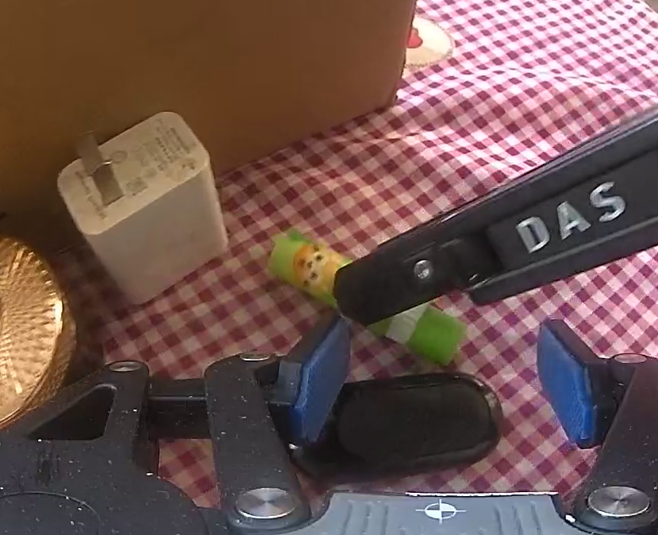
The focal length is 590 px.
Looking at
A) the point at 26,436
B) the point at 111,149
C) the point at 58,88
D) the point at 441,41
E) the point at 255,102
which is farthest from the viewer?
the point at 441,41

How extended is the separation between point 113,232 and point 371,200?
0.313ft

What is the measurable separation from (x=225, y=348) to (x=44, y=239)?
74 millimetres

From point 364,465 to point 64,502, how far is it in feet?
0.359

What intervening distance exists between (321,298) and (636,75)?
190 millimetres

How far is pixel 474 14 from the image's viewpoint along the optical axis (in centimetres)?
26.3

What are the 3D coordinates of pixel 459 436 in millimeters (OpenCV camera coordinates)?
(36, 50, 167)

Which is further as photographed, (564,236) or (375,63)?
(375,63)

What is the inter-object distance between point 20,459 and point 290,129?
16.4cm

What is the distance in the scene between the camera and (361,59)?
19.9 cm

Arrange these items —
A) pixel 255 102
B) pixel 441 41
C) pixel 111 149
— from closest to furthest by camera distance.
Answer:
pixel 111 149, pixel 255 102, pixel 441 41

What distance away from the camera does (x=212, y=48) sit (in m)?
0.160

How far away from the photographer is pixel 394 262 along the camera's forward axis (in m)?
0.140

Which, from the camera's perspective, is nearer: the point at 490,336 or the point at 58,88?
the point at 58,88

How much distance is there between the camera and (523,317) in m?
0.193

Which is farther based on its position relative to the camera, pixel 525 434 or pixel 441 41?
pixel 441 41

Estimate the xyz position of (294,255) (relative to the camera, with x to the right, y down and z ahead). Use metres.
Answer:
(-0.011, -0.004, 0.185)

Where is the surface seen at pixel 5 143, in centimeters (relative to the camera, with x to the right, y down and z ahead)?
(-9.2, -3.1, 14.7)

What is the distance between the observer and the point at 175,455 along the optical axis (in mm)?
170

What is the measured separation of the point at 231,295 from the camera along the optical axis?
0.643 ft

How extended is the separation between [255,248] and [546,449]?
11.6 cm

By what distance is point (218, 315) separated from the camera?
19.2 centimetres

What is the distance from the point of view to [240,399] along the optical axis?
0.303 feet
